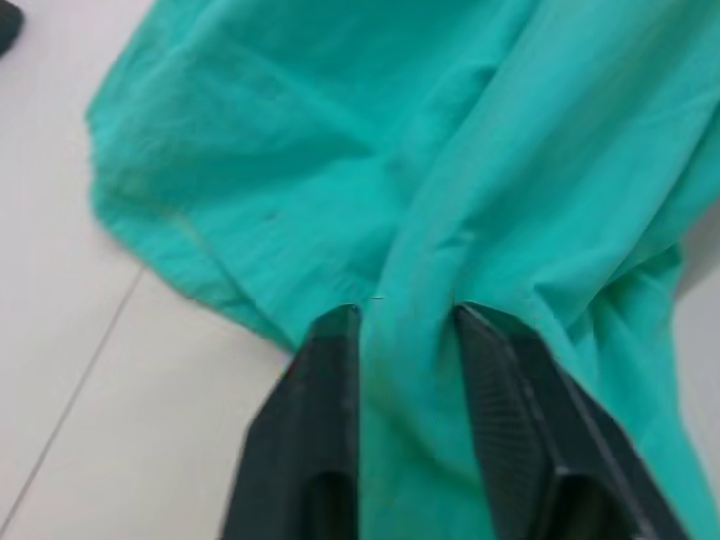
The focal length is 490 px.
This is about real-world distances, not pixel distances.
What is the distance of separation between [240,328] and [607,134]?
0.120m

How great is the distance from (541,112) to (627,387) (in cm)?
6.6

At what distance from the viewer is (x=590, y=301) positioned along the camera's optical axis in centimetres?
11.0

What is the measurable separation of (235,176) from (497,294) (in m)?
0.097

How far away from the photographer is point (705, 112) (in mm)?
110

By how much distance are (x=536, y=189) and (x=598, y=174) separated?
1.8 cm

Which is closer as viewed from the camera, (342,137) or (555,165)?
(555,165)

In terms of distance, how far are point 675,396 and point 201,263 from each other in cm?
13.9

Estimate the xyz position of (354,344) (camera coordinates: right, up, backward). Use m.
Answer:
(-0.001, -0.012, -0.076)

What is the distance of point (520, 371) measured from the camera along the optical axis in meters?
0.069

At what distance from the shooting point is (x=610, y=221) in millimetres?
109

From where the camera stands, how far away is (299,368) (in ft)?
0.240

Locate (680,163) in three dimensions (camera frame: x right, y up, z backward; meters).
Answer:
(0.073, 0.024, -0.112)

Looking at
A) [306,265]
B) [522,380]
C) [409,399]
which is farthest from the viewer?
[306,265]

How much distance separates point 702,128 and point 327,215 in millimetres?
97

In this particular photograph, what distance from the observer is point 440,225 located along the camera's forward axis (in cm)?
9.9

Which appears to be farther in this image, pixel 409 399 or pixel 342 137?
pixel 342 137

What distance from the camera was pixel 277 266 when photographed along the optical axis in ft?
0.481

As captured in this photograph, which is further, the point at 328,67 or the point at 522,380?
the point at 328,67

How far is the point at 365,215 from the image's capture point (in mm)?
144

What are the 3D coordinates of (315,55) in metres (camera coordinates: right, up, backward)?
(-0.013, 0.064, -0.146)

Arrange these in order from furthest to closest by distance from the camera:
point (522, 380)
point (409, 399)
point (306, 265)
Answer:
point (306, 265)
point (409, 399)
point (522, 380)

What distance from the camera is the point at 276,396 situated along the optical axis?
0.070 metres
